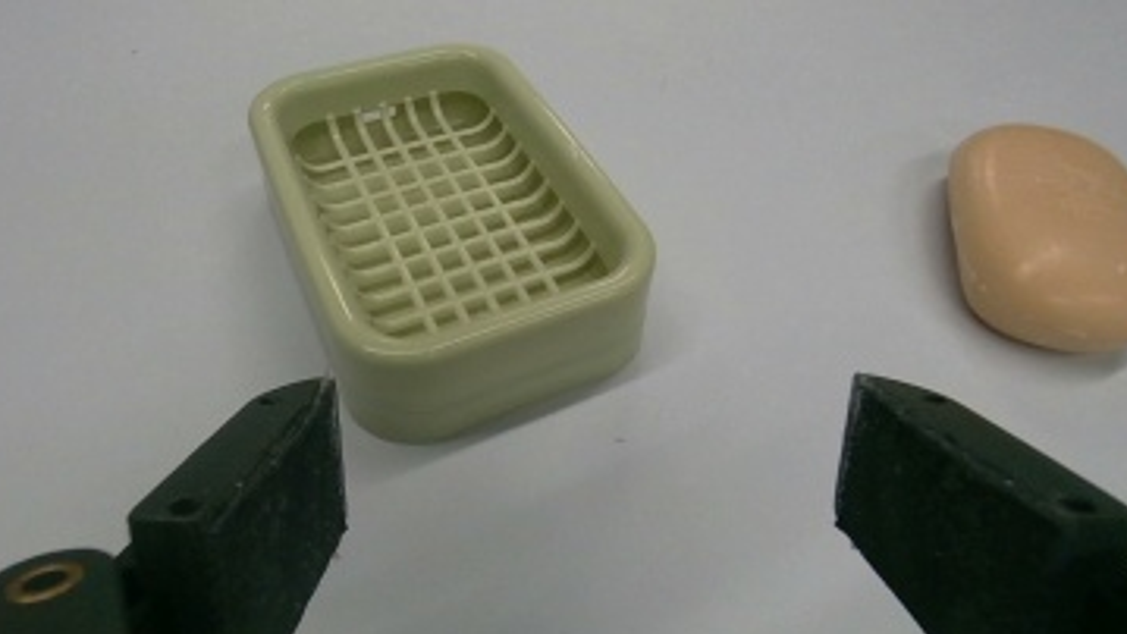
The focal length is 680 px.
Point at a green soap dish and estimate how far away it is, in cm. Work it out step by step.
Pixel: (444, 227)
Opposite edges: (303, 280), (604, 172)
Size in pixels = √((604 - 303)² + (280 - 172)²) = 320 px
True size ≈ 8.6 cm
Distance = focal length · true size / size in pixels = 680 · 8.6 / 320 = 18.3 cm
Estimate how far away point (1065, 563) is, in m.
0.063
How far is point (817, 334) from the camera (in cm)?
19.9
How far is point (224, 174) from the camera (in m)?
0.232
